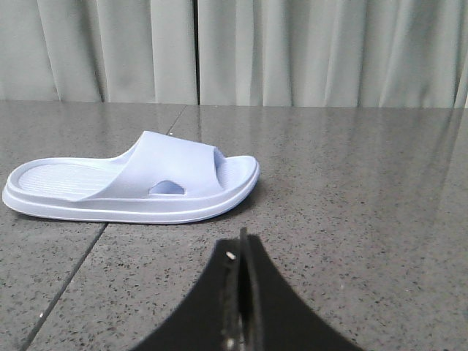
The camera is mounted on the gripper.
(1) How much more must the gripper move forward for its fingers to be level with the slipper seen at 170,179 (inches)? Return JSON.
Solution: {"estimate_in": 7.6}
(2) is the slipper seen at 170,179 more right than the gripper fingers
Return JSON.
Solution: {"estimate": false}
